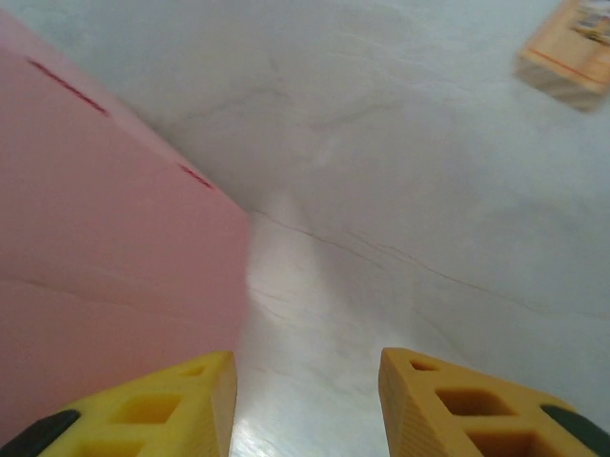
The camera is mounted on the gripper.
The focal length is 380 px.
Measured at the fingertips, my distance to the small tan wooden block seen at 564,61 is 12.4 centimeters.
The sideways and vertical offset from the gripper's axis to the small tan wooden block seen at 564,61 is 8.2 centimeters to the right and 6.8 centimeters up.
